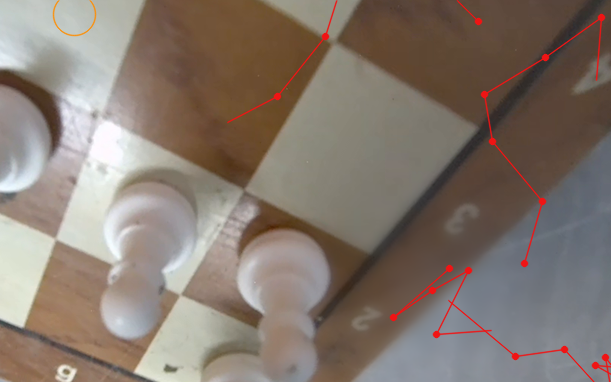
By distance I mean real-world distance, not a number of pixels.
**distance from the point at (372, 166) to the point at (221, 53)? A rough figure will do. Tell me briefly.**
Just about 1 inch.

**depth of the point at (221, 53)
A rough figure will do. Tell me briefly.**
About 3 inches from the camera.

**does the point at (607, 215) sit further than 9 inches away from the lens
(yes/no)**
no

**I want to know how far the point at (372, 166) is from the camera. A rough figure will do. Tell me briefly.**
Roughly 3 inches.

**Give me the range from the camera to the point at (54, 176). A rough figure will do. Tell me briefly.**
Approximately 3 inches.

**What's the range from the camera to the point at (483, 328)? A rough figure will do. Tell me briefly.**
Looks like 5 inches.

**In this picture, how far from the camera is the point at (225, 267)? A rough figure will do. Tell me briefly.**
4 inches.

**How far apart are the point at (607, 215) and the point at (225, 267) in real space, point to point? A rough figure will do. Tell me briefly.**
Straight line: 3 inches.

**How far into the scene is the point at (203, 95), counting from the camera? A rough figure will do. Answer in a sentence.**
It's about 3 inches away.

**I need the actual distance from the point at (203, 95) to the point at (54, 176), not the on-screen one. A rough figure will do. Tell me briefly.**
Around 1 inch.

